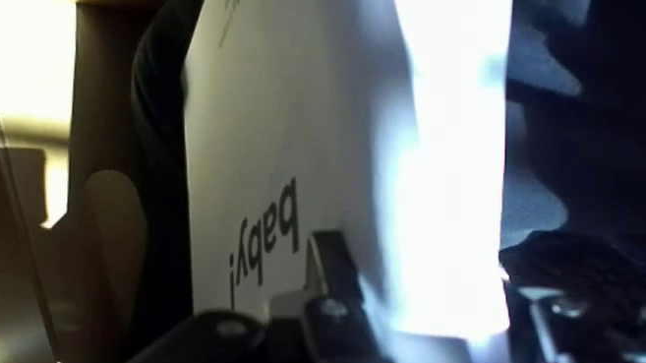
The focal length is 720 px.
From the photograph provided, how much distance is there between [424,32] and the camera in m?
0.139

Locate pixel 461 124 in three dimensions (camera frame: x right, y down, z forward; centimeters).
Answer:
(2.6, -1.1, 13.8)

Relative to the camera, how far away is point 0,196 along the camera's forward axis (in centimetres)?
66.1

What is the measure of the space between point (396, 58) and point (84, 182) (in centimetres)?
29.2

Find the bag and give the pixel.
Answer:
[266,114]

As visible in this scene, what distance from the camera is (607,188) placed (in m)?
0.301

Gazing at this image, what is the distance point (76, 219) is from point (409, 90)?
11.31 inches

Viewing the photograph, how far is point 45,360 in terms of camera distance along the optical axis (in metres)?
0.668

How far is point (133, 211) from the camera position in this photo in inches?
16.06

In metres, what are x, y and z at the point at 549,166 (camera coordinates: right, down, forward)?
(0.092, -0.006, 0.305)

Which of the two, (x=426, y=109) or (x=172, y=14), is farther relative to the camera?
(x=172, y=14)

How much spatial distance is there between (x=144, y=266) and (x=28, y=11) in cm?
15.2

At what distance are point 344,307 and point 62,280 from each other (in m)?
0.271

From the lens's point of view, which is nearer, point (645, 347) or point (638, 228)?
point (645, 347)

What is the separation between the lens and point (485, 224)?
0.448ft

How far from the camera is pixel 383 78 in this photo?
14.2 centimetres

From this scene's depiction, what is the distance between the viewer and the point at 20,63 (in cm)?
37.1

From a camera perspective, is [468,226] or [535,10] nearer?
[468,226]
